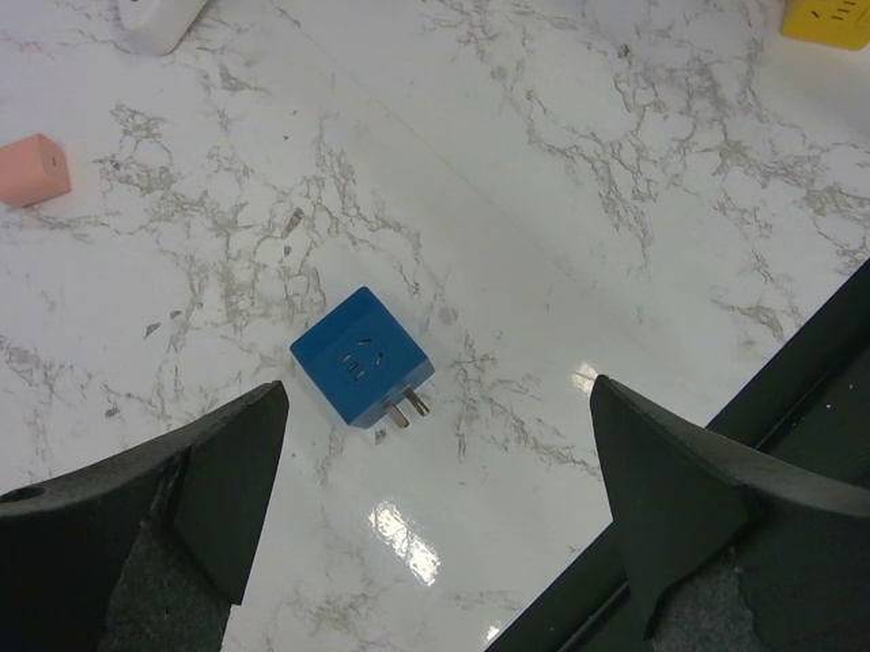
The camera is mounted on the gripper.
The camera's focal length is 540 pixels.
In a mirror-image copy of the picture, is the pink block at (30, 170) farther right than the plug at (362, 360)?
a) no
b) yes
b)
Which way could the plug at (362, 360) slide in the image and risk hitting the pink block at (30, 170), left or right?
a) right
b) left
b)
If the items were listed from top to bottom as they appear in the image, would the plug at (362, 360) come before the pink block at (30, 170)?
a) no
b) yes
a)
